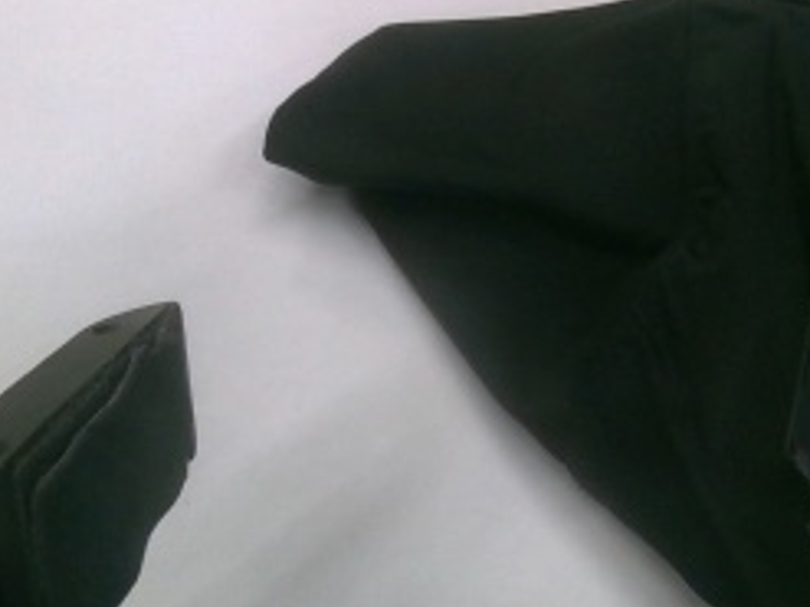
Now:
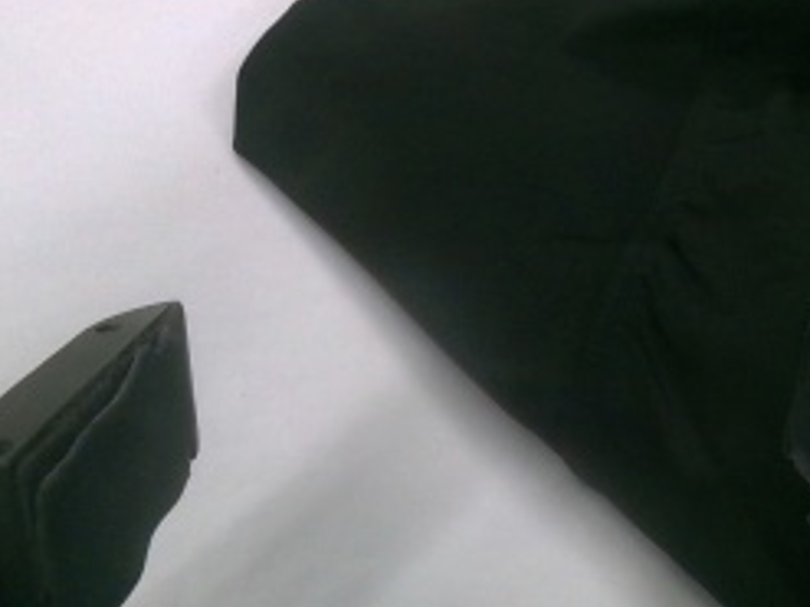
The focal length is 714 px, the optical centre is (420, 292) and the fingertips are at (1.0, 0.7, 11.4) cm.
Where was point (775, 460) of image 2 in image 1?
[777, 465]
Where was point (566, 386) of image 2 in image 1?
[572, 390]
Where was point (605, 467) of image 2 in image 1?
[605, 468]
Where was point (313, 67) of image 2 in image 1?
[357, 108]
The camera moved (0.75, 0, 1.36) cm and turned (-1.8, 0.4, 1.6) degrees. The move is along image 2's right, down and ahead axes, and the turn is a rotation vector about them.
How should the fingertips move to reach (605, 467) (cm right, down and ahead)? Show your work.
Same point in image 1: (605, 468)
Lens distortion: too large to triangulate
Depth ≈ 14.2 cm
Right of the camera = (x - centre x) · depth / focal length = (605 - 420) · 14.2 / 714 = 3.7 cm
Down from the camera = (y - centre y) · depth / focal length = (467 - 292) · 14.2 / 714 = 3.5 cm
From the fingertips = (right, down, depth) - fingertips = (3.7, 3.5, 14.2) - (1.0, 0.7, 11.4) = (2.7, 2.8, 2.8) cm
If I closed now, would that point be between the fingertips? no
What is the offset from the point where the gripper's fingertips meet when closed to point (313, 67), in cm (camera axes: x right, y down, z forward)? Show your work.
Same point in image 1: (357, 108)
Lens distortion: small
Without the rotation = (357, 108) rotated by (1.8, -0.4, -1.6) degrees = (346, 86)
Parallax in x = 346 - 313 = 33 px
Pixels from centre = 346 - 420 = -74 px
Depth = (focal length · move right - pixels from centre · move ahead) / parallax = (714 · 0.75 - (-74) · 1.36) / 33 = (535.5 - (-100.64)) / 33 = 636.14 / 33 = 19.3 cm
Right of the camera = (x - centre x) · depth / focal length = (313 - 420) · 19.3 / 714 = -2.9 cm
Down from the camera = (y - centre y) · depth / focal length = (67 - 292) · 19.3 / 714 = -6.1 cm
From the fingertips = (right, down, depth) - fingertips = (-2.9, -6.1, 19.3) - (1.0, 0.7, 11.4) = (-3.9, -6.8, 7.9) cm
If I closed now, would that point be between the fingertips? no
